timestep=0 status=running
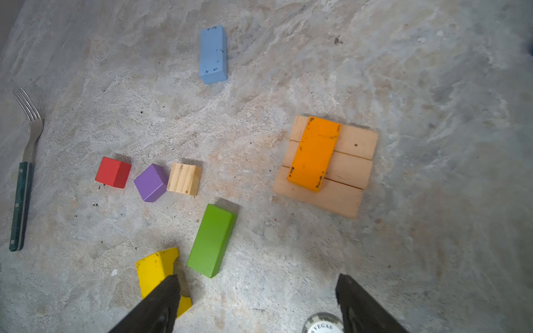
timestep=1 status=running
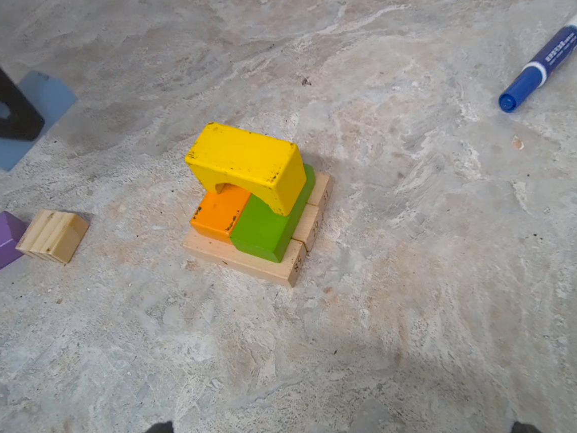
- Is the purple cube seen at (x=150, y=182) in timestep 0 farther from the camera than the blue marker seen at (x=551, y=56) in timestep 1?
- No
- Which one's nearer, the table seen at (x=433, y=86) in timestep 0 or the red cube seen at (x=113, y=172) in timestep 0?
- The table
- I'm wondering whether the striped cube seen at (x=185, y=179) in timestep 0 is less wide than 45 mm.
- Yes
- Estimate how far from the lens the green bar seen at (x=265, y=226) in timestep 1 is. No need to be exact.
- 198 mm
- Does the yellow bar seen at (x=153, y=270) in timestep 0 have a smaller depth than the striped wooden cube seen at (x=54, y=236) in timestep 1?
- Yes
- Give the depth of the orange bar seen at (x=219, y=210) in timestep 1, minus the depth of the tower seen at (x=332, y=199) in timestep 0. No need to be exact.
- 42 mm
